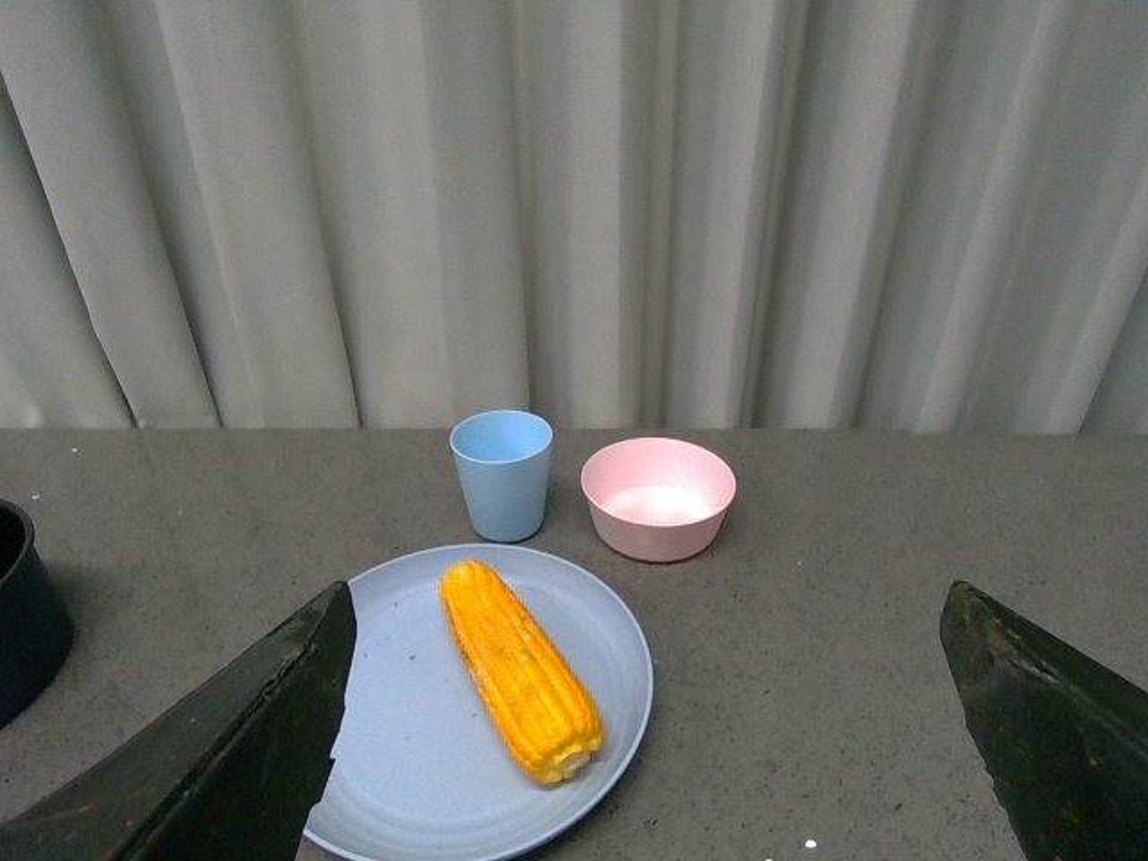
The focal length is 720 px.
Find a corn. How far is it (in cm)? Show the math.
Position in the image: (519, 668)
Endpoints: (479, 691), (555, 646)
Size in the image = √((555 − 479)² + (691 − 646)²) = 88 px
Actual size ≈ 4.8 cm
Depth = focal length × actual size ÷ size in the image = 720 × 4.8 ÷ 88 = 39.3 cm
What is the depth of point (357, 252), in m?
0.64
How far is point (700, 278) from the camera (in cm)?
66.6
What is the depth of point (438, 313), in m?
0.66
